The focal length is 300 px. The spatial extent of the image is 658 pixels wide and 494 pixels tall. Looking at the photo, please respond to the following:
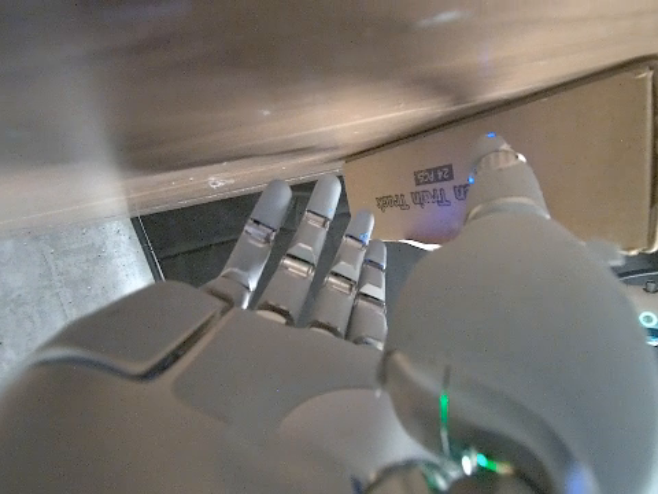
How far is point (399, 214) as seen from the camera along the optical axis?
0.228 metres

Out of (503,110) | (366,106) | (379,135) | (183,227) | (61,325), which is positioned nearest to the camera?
(366,106)

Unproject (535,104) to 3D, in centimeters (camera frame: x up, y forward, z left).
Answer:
(6.2, 13.9, -9.7)

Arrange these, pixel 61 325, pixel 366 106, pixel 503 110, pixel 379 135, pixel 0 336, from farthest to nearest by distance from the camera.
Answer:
pixel 61 325, pixel 0 336, pixel 379 135, pixel 503 110, pixel 366 106

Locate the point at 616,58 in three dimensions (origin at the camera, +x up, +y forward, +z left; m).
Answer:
(0.060, 0.100, -0.099)

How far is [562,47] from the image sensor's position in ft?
0.263

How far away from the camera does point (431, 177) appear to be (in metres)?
0.194

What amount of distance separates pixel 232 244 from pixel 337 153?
63.2 centimetres

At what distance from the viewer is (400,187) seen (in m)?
0.219

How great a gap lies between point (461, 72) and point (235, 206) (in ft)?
2.437

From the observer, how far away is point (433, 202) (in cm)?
19.8

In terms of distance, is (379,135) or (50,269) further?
(50,269)

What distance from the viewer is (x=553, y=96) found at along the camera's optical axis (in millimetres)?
133

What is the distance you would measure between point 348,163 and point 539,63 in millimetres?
179

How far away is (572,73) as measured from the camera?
4.36 inches

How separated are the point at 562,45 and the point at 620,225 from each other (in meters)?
0.086

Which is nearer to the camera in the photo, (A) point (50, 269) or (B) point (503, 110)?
(B) point (503, 110)

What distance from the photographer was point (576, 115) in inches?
4.99

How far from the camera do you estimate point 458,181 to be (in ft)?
0.585

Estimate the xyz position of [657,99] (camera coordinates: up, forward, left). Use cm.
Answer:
(5.2, 10.9, -12.5)

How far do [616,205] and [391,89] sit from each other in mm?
111

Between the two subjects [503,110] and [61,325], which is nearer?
[503,110]

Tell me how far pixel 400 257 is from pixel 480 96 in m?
0.664
